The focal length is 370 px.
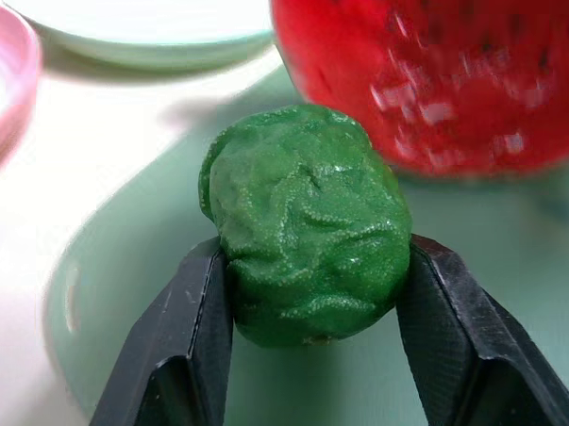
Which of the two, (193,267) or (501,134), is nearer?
(193,267)

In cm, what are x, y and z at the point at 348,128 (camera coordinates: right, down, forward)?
(1.7, -2.2, 9.7)

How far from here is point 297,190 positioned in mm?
80

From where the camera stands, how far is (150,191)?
15.1cm

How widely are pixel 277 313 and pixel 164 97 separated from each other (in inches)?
6.23

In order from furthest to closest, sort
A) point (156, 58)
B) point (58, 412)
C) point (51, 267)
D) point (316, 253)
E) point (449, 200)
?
point (156, 58)
point (449, 200)
point (51, 267)
point (58, 412)
point (316, 253)

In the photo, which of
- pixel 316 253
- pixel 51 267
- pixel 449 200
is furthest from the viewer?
pixel 449 200

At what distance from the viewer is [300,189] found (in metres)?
0.080

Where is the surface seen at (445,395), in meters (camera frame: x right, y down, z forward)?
(0.030, 0.034, 0.069)

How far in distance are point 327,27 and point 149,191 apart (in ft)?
0.307

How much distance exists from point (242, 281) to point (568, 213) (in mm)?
148

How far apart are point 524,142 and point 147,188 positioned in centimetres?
15.2

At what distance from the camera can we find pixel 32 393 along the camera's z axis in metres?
0.104

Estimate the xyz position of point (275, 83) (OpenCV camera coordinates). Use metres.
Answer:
(-0.005, -0.073, 0.207)

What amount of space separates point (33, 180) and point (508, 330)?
0.175 m

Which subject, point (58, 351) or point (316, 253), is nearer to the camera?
point (316, 253)

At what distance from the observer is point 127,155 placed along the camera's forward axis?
167 millimetres

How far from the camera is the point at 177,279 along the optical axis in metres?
0.075

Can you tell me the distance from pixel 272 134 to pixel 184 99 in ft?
0.411

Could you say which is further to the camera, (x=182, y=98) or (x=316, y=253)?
(x=182, y=98)

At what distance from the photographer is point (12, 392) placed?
0.340ft

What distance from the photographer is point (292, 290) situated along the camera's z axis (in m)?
0.075

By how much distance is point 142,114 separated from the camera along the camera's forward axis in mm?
186
